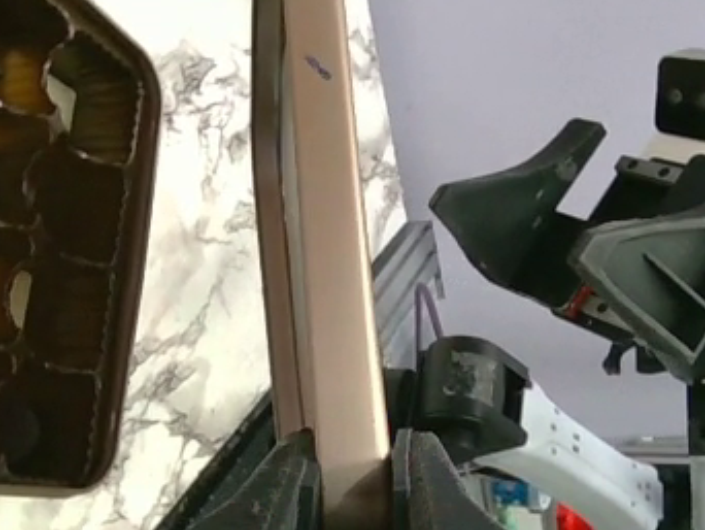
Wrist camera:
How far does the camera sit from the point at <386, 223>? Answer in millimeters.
782 mm.
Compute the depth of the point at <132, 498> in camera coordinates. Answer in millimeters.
411 mm.
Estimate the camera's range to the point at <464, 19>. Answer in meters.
0.769 m.
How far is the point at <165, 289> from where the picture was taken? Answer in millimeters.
451 mm.
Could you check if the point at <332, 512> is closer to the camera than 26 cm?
Yes.
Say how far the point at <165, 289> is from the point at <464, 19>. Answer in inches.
17.7 in.
